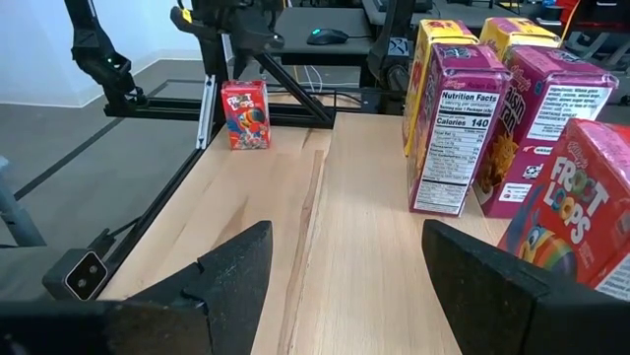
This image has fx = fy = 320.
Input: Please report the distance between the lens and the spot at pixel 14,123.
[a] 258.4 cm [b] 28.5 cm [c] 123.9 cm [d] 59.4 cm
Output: a
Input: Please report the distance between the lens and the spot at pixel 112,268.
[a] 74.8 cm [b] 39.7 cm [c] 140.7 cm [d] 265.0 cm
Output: b
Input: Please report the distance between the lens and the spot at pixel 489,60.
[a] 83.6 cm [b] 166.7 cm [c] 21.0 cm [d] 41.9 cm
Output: c
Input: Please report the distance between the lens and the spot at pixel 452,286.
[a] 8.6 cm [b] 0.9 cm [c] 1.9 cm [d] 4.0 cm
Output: a
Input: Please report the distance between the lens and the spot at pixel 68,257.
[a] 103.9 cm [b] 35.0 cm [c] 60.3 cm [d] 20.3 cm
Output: b
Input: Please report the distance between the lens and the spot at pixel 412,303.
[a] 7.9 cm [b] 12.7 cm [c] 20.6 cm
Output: c
